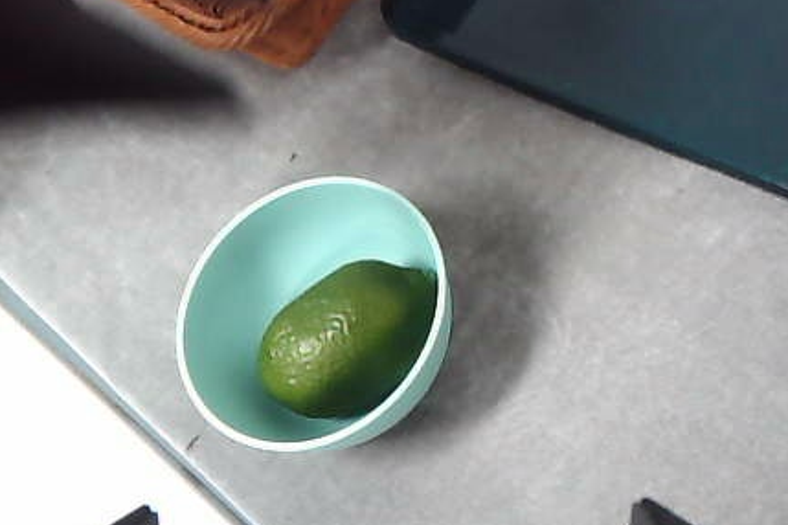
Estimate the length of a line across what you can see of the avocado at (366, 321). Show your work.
True span ≈ 8.0 cm
Opposite edges: (283, 404), (420, 268)
Span in pixels = √((420 − 283)² + (404 − 268)²) = 193 px
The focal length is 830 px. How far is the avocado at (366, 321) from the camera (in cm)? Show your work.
Distance from the camera = focal length × true span ÷ span in pixels = 830 × 8.0 ÷ 193 = 34.4 cm
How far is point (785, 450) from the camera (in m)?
0.300
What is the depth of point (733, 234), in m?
0.336
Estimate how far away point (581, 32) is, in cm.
39.5
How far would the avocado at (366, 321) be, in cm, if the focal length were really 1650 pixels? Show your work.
Distance from the camera = focal length × true span ÷ span in pixels = 1650 × 8.0 ÷ 193 = 68.4 cm
